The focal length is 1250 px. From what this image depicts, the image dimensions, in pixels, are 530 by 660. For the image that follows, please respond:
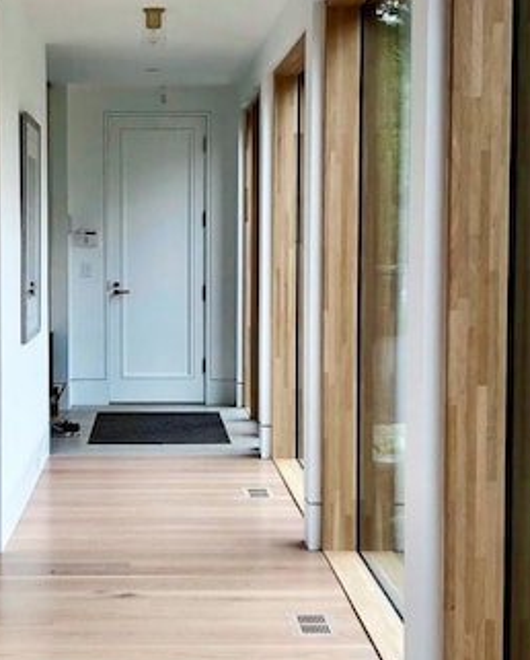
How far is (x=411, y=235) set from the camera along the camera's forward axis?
3126 millimetres

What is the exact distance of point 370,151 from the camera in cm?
475

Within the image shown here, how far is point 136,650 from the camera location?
384 centimetres

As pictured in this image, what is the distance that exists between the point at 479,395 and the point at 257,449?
479 centimetres

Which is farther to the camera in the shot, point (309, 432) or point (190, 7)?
point (190, 7)

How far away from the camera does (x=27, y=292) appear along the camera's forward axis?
6.09 meters

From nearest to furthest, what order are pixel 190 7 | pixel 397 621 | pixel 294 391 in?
pixel 397 621 → pixel 190 7 → pixel 294 391

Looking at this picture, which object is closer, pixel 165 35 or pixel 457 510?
pixel 457 510

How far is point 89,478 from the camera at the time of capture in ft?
21.9

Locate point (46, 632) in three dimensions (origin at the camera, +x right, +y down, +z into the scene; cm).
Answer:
(-71, 98, 399)

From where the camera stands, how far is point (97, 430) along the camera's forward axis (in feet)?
27.6

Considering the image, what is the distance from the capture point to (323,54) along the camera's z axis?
15.9ft

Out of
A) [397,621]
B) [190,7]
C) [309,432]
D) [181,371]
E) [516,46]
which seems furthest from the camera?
[181,371]

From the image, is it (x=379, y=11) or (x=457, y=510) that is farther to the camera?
(x=379, y=11)

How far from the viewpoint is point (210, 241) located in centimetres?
984

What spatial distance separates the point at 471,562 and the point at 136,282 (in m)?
7.09

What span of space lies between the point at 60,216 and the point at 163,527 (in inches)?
179

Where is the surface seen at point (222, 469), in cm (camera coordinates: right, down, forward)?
(-24, 78, 699)

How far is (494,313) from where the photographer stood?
9.49 feet

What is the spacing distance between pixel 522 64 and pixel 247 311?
6287 millimetres

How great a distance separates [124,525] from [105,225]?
15.0ft

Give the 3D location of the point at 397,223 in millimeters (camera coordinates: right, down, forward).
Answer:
(448, -367, 4337)

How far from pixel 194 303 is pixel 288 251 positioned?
107 inches
